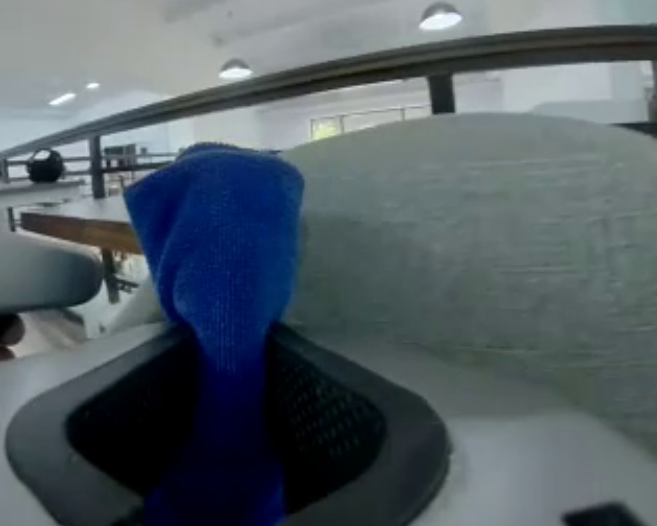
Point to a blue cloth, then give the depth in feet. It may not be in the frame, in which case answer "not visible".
(220, 355), 0.3 feet
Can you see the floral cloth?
no
